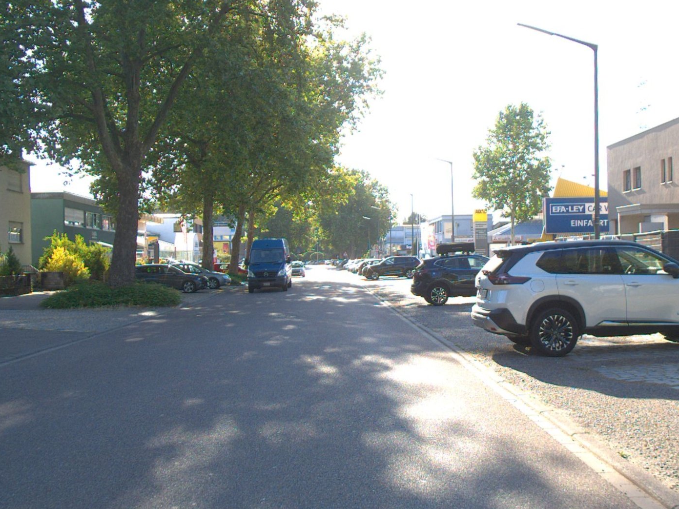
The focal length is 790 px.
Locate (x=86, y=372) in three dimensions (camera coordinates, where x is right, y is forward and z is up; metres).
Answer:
(-3.26, 10.22, -1.45)

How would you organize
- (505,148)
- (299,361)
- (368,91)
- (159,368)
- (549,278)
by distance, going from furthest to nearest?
(505,148), (368,91), (549,278), (299,361), (159,368)

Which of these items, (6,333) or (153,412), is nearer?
(153,412)

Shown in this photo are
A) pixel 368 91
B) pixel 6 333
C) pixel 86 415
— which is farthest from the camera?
pixel 368 91

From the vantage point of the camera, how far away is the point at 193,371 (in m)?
9.94

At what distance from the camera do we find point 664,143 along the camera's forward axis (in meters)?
41.5

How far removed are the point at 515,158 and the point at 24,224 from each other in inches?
1677

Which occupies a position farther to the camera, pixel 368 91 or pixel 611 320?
pixel 368 91

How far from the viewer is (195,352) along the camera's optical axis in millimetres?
12174

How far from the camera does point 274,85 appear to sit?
2730cm

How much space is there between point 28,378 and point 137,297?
19.0m

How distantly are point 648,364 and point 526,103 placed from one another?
6381cm

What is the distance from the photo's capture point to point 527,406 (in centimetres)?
776

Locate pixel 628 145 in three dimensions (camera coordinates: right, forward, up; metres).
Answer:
(17.12, 46.41, 6.15)

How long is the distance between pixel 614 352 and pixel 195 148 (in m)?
46.5

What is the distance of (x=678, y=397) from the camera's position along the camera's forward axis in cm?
786

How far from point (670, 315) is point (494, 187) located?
60.3m

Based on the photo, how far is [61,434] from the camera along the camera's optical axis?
20.9ft

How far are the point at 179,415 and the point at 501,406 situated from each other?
9.98 ft

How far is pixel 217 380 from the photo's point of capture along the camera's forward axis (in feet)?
30.0

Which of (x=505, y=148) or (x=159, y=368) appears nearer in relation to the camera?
(x=159, y=368)

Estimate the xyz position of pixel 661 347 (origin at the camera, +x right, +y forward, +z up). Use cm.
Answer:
(476, 1160, -131)

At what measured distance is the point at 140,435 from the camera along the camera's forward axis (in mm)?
6342
